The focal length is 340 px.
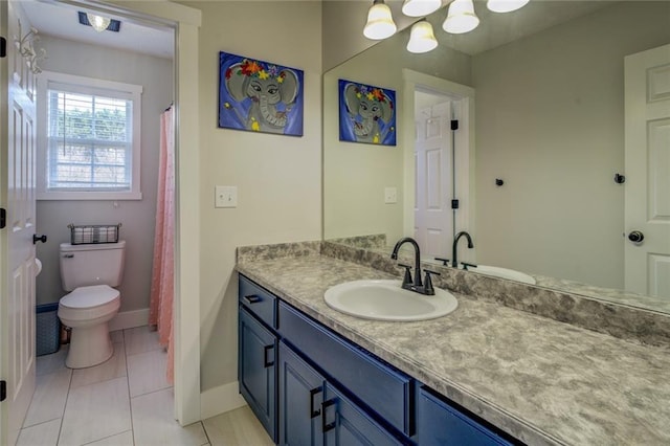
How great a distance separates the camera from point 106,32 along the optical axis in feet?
8.41

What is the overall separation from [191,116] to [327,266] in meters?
1.00

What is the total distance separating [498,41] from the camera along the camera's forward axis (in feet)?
4.01

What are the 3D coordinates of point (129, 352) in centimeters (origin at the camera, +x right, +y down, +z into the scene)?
(-153, 96, 253)

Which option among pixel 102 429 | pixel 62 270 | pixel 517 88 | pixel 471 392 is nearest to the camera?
pixel 471 392

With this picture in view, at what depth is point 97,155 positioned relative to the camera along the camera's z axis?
2854 mm

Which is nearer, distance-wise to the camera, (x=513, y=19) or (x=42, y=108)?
(x=513, y=19)

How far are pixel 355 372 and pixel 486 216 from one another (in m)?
0.76

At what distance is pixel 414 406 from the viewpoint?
0.76 meters

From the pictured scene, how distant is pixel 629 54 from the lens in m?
0.90

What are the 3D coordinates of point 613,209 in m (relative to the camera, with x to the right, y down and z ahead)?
(0.78, -0.04, 0.95)

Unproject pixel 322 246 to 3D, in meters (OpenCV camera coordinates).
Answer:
(-0.07, 0.15, 2.10)

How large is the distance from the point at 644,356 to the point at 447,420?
0.50 metres

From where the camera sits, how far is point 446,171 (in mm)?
1430

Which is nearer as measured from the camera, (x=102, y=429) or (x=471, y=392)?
(x=471, y=392)

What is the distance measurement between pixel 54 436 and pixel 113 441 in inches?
11.9

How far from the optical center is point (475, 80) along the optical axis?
50.7 inches

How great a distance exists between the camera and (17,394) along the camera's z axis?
5.22ft

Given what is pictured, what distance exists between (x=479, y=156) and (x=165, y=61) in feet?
9.67

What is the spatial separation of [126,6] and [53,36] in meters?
1.71

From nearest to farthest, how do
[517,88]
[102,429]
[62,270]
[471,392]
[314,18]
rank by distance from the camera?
[471,392], [517,88], [102,429], [314,18], [62,270]

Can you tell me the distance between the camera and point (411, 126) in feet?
5.29

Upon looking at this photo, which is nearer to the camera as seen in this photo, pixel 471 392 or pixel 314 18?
pixel 471 392
